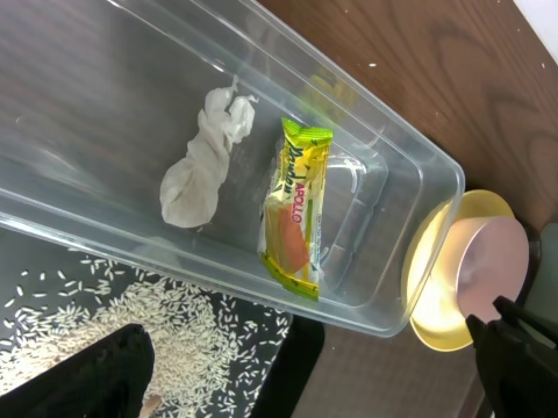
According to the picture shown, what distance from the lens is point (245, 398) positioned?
330 millimetres

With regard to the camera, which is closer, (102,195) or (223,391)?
(102,195)

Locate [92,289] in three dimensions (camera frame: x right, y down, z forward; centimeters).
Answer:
(-12.4, 5.4, 26.3)

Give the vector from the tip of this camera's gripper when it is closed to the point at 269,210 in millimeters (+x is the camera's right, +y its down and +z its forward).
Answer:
(-13, -33, 154)

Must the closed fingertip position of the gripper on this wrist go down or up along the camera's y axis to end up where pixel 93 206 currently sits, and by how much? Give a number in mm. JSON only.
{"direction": "up", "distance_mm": 36}

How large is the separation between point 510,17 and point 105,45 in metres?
0.415

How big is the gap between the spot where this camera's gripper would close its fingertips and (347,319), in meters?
0.154

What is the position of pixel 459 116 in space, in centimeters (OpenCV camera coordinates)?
(19.4, -9.9, 38.9)

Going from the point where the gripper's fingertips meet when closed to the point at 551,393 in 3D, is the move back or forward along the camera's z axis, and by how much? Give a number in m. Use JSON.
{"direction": "back", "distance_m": 0.035}

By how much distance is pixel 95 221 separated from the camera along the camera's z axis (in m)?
0.250

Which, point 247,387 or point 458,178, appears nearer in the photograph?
point 458,178

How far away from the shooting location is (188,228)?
25.7cm

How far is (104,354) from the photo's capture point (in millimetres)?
80

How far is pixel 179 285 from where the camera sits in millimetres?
289

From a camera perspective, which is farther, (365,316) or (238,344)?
(238,344)

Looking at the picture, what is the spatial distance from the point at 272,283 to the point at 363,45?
0.223 m

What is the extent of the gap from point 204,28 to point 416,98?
0.691 feet

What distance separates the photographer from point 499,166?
1.414 ft

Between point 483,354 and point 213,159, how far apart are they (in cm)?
20.4

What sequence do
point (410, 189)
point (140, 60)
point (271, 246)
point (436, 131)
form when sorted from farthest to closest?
1. point (436, 131)
2. point (410, 189)
3. point (140, 60)
4. point (271, 246)

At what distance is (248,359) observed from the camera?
12.79 inches

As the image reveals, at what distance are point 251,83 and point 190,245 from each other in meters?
0.129

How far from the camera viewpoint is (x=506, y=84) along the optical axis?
0.414 m

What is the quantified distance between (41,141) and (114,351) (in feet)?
0.664

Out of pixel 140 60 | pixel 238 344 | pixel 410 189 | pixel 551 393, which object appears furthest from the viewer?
pixel 238 344

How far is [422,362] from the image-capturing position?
427mm

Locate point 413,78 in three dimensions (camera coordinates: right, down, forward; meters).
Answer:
(0.130, -0.127, 0.355)
